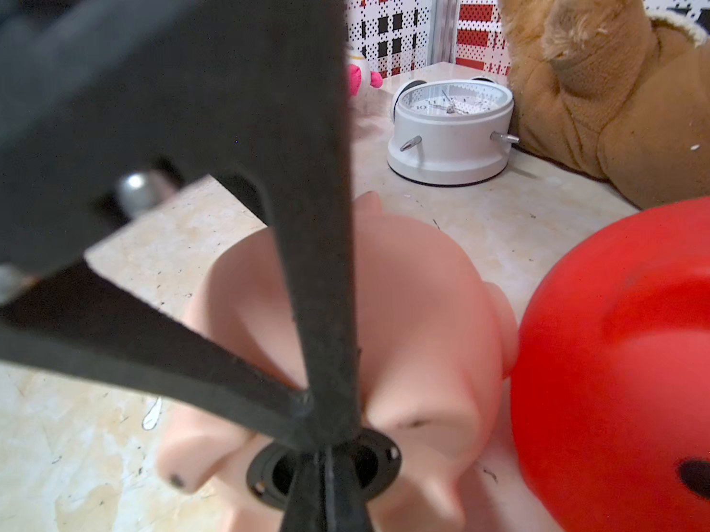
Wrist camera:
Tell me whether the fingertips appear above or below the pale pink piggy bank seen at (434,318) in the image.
Below.
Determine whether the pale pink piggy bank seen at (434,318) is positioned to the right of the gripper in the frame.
Yes.
